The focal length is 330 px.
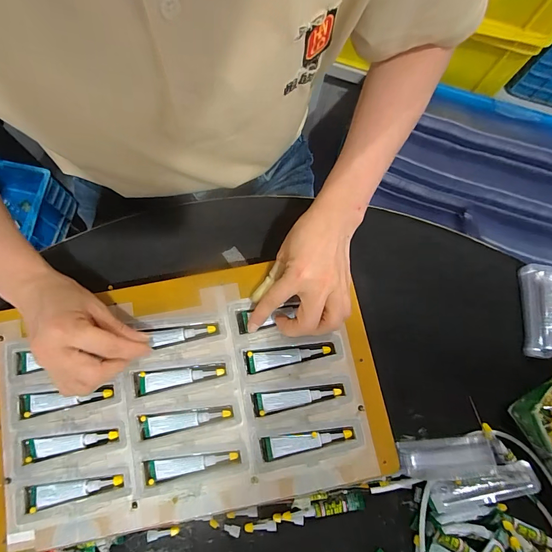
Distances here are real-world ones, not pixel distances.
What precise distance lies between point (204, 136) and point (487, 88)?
63.2 cm

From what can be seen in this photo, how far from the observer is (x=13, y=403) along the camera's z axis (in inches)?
11.69

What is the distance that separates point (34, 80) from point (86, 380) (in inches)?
8.41

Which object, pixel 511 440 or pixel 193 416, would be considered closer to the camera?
pixel 193 416

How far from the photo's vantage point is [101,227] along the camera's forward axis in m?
0.39

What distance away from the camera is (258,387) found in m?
0.32

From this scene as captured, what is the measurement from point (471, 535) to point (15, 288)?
1.582 ft

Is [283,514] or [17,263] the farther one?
[283,514]

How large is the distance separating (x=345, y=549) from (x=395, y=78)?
0.45 meters

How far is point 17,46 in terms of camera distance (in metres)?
0.18

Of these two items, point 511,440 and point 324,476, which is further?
point 511,440

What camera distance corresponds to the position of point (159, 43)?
0.18m

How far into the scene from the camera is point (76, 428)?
29.6cm

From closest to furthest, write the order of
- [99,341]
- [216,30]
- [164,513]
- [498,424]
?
[216,30] < [99,341] < [164,513] < [498,424]

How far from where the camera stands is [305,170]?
19.94 inches

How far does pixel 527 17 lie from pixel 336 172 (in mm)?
476

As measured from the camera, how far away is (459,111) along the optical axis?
0.60 meters

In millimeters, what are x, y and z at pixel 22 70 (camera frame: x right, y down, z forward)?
(-155, -124, 197)

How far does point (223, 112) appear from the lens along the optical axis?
238 millimetres

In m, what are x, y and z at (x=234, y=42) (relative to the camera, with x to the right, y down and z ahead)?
(-0.024, -0.132, 0.194)

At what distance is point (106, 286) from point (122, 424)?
15.2 centimetres

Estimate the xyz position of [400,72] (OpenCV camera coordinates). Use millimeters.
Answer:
(109, -179, 311)

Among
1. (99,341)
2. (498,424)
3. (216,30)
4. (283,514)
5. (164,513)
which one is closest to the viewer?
(216,30)
